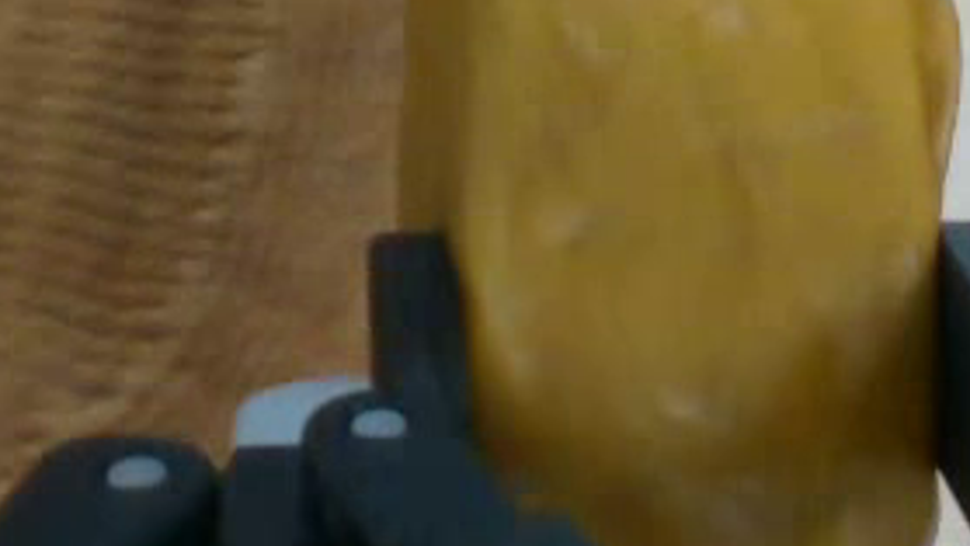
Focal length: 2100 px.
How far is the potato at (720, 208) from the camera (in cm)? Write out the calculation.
Physical size ≈ 5.0 cm
Edges: (402, 193), (940, 219)
Apparent size = √((940 − 402)² + (219 − 193)²) = 539 px
Depth = focal length × physical size ÷ apparent size = 2100 × 5.0 ÷ 539 = 19.5 cm
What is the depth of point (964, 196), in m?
0.409
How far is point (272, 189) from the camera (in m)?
0.400
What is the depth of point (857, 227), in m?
0.179
